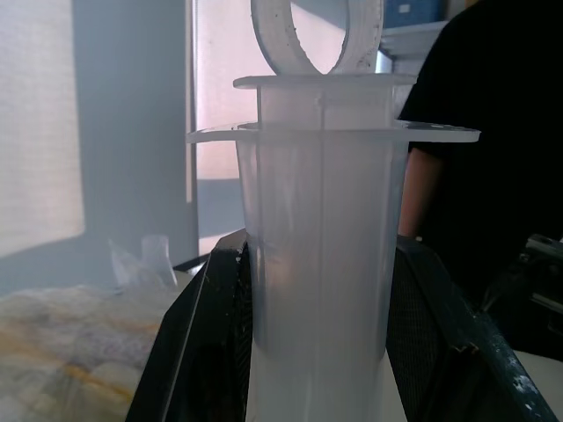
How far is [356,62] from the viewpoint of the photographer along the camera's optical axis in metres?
0.073

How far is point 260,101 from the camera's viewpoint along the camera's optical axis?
0.071 metres

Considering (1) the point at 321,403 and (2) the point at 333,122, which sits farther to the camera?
(1) the point at 321,403

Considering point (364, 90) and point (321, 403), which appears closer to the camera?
point (364, 90)

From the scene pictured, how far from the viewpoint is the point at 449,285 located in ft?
0.219

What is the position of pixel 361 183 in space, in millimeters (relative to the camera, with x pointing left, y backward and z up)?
(-16, -70, 6)

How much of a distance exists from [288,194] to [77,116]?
30.57 inches

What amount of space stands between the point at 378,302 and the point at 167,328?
46 mm

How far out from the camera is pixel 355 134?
2.65 inches

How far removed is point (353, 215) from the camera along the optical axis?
72mm

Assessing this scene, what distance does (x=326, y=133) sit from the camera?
0.221 feet

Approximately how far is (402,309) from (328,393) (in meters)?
0.031

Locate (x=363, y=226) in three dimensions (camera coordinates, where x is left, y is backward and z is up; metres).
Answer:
(-0.017, -0.073, -0.003)

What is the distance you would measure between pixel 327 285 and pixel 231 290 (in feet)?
0.071

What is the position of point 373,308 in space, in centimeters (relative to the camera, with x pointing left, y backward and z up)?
(-2.1, -7.8, -2.2)

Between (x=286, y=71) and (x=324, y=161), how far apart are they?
0.071ft

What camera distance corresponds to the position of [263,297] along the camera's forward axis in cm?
8.1

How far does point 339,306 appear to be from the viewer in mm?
77

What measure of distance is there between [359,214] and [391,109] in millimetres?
23

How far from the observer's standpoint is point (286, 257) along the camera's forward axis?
0.248 ft
